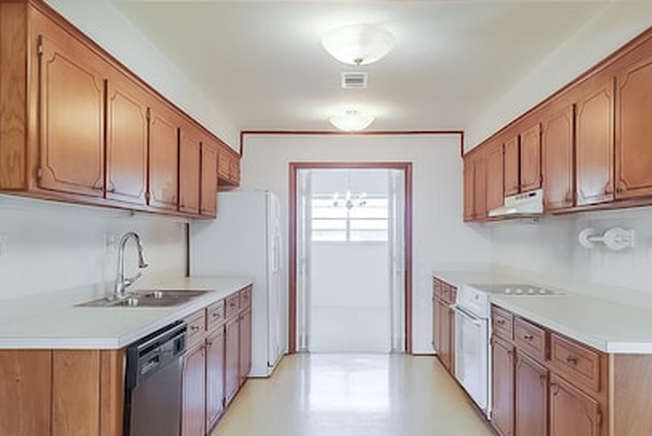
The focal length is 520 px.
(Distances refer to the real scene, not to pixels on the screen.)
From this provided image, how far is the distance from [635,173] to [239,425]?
8.98ft

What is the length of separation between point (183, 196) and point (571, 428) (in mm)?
2674

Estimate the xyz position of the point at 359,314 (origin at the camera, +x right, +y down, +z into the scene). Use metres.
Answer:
(0.55, 1.56, 8.20)

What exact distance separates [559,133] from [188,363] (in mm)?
2400

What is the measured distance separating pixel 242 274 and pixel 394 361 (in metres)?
1.76

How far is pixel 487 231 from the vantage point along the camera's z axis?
17.4ft

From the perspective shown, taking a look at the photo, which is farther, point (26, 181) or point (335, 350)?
point (335, 350)

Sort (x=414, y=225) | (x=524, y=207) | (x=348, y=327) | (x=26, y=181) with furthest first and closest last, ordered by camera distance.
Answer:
(x=348, y=327) > (x=414, y=225) > (x=524, y=207) > (x=26, y=181)

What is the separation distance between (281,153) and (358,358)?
2.27 metres

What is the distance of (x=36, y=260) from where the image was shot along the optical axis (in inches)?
95.4

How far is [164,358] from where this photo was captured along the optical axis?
2.27 meters

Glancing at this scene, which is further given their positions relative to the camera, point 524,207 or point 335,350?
point 335,350

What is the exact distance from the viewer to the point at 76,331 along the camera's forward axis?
1.96 meters

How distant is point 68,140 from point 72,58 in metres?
0.34

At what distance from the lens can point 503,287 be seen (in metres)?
3.62

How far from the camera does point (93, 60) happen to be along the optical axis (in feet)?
7.62

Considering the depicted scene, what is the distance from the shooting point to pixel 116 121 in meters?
2.54

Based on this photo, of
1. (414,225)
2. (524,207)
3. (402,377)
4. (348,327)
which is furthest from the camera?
(348,327)

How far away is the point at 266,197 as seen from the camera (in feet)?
15.2

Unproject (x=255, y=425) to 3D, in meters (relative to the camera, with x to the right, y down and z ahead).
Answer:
(-0.46, 1.37, 3.38)

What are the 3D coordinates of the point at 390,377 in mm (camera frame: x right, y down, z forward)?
(568, 1408, 4481)

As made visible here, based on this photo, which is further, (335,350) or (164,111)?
(335,350)

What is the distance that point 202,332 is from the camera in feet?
9.78
